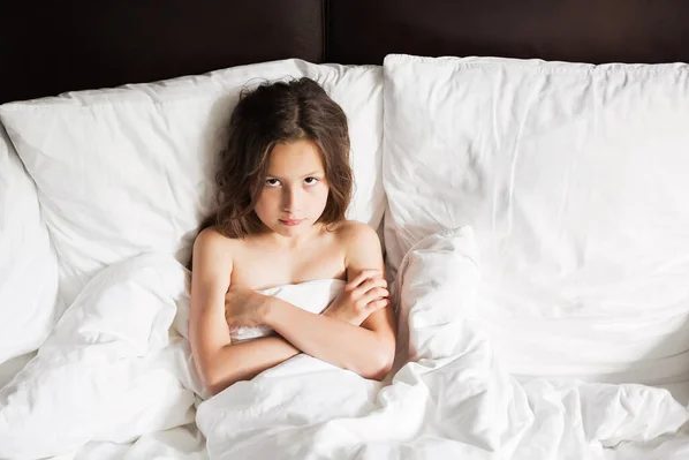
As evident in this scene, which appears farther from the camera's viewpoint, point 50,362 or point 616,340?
point 616,340

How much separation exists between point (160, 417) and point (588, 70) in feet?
3.15

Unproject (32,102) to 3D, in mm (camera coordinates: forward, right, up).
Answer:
(1210, -534, 219)

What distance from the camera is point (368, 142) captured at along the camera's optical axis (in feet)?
4.40

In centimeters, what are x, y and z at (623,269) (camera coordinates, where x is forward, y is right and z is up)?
(126, 50, -7)

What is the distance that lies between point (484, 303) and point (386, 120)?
15.3 inches

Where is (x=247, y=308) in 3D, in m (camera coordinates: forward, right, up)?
(1.21, -0.17, -0.13)

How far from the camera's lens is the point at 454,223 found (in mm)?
1311

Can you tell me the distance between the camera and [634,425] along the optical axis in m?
1.15

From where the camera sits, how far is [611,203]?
1237mm

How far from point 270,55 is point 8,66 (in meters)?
0.49

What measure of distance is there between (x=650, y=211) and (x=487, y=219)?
28 centimetres

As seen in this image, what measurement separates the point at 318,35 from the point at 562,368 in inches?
31.5

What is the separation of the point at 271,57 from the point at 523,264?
0.63m

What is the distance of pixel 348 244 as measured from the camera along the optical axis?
4.31 feet

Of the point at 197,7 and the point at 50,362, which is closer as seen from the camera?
the point at 50,362

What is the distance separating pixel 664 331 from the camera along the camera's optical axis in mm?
1305

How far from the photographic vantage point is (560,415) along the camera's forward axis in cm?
113

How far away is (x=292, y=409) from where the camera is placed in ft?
3.49

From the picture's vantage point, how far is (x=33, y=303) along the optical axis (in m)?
1.20
